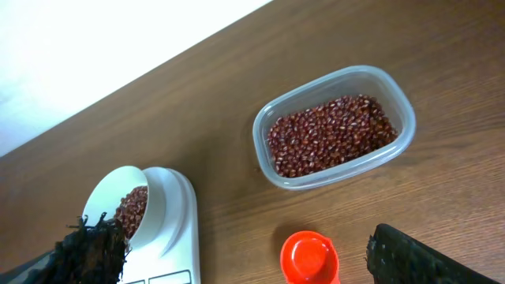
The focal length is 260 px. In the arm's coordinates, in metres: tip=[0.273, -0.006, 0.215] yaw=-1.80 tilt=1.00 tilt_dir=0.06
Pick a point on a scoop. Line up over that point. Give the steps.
Scoop: at (309, 257)
Spot straight below the gripper: (334, 267)
Gap right in the image ≈ -0.026 m
Gap up in the image ≈ 0.010 m
Image right, in the arm's axes = (cos(yaw), sin(yaw)) = (cos(-1.80), sin(-1.80)) = (-0.227, -0.974)
Image up, in the arm's axes = (-sin(yaw), cos(yaw)) = (0.974, -0.227)
Move = gap right * image right + gap up * image up = -0.026 * (-0.227, -0.974) + 0.010 * (0.974, -0.227) = (0.016, 0.023) m
Goal = tip + move = (0.273, -0.006) + (0.016, 0.023) = (0.289, 0.017) m
Distance to move = sqrt(0.016^2 + 0.023^2) = 0.028 m
Lined up before the move (within 0.02 m)? 0.028 >= 0.02, so no
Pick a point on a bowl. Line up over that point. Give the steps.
Bowl: at (361, 79)
Spot straight below the gripper: (334, 267)
Gap right in the image ≈ 0.066 m
Gap up in the image ≈ 0.188 m
Image right, in the arm's axes = (cos(yaw), sin(yaw)) = (cos(-1.80), sin(-1.80)) = (-0.227, -0.974)
Image up, in the arm's axes = (-sin(yaw), cos(yaw)) = (0.974, -0.227)
Move = gap right * image right + gap up * image up = 0.066 * (-0.227, -0.974) + 0.188 * (0.974, -0.227) = (0.168, -0.107) m
Goal = tip + move = (0.273, -0.006) + (0.168, -0.107) = (0.441, -0.113) m
Distance to move = sqrt(0.168^2 + (-0.107)^2) = 0.199 m
Lined up before the move (within 0.02 m)? 0.199 >= 0.02, so no
